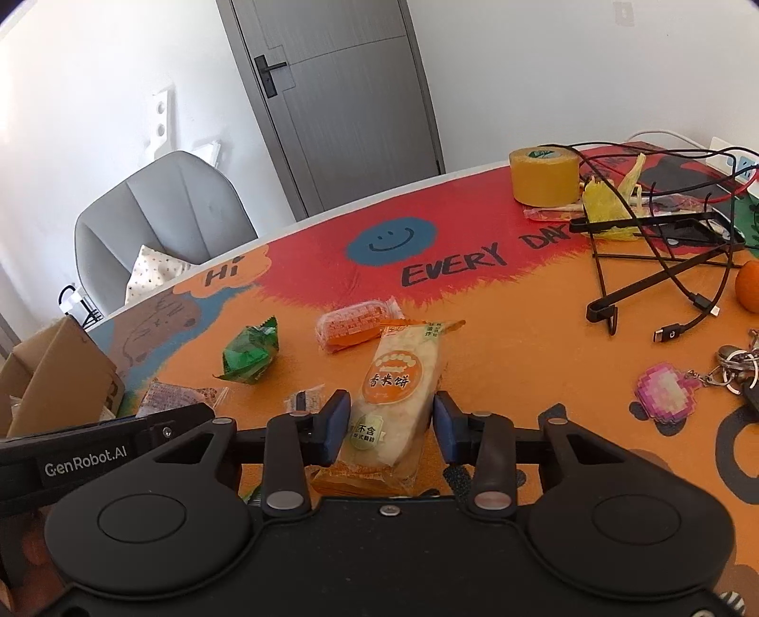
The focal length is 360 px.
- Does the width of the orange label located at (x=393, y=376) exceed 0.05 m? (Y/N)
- N.
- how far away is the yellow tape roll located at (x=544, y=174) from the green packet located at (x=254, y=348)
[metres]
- 0.313 m.
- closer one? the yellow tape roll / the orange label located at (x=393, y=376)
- The orange label.
